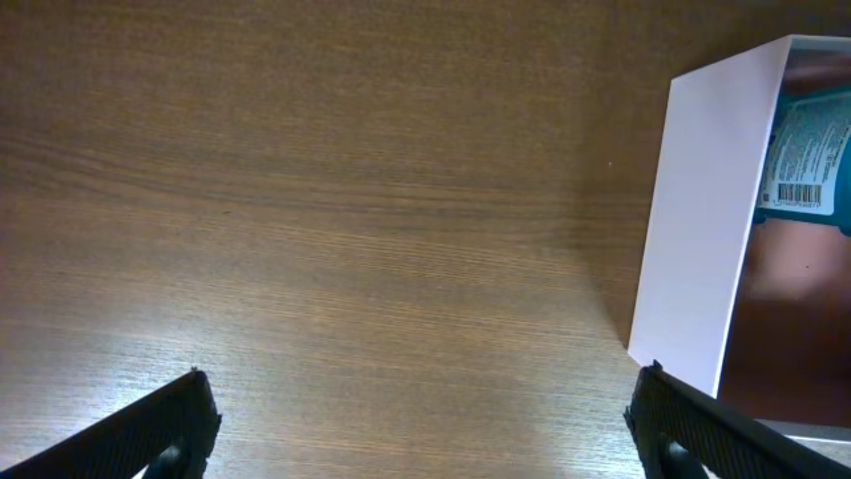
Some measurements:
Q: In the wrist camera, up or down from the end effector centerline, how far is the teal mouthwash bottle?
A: Up: 0.5 cm
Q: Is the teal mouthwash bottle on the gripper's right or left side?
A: Right
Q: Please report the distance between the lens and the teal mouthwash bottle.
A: 20.7 cm
